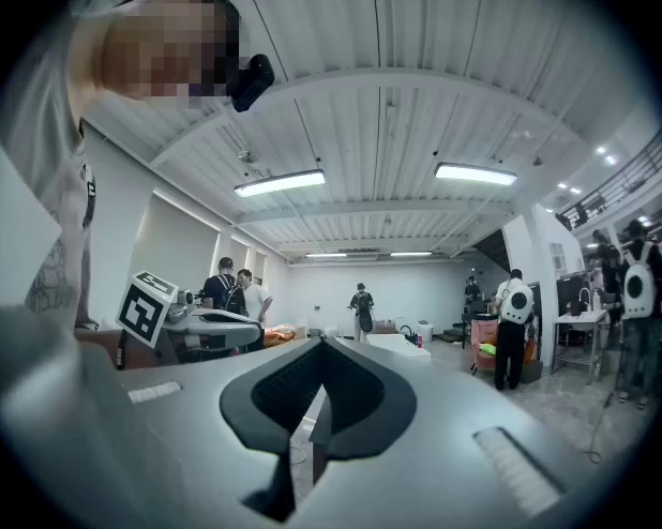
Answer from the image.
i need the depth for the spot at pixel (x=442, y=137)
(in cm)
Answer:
About 124.1 cm.
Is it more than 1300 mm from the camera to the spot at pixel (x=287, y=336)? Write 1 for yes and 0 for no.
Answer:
1
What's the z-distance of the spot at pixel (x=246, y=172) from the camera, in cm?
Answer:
Estimated at 185.1 cm.
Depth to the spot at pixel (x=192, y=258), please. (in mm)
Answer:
The depth is 2318 mm.
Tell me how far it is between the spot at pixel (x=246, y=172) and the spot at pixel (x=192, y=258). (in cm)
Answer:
That's roughly 179.6 cm.
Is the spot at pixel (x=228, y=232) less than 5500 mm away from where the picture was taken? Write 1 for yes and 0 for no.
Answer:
1
